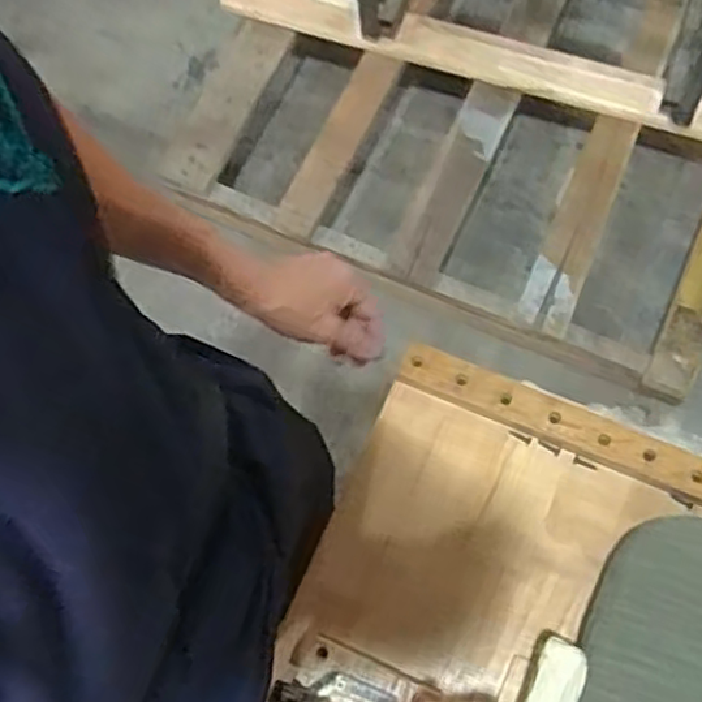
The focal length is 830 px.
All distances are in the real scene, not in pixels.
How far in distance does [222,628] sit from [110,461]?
7.57 inches

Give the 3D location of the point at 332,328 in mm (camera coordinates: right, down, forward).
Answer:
(-11, -16, 653)

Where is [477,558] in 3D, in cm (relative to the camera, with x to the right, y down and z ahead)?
(9.7, 15.8, 61.3)

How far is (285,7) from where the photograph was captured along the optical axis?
157.7 centimetres

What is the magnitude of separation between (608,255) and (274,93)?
72.9 centimetres

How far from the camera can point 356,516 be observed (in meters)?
0.640

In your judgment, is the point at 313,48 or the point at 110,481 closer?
the point at 110,481

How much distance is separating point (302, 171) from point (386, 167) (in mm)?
202

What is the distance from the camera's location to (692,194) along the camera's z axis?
4.933ft

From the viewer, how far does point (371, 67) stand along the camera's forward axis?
155.3 cm

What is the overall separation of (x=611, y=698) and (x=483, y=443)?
0.214m

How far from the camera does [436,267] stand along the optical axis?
1.446 metres

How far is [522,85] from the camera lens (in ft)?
4.834

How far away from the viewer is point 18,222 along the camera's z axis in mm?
240

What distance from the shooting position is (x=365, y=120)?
1.538 meters

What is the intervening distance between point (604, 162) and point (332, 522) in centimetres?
108.3

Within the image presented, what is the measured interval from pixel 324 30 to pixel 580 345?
2.411 feet

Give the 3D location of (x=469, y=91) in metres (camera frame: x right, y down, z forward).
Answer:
(0.223, -0.469, 1.533)

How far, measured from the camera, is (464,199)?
4.897ft
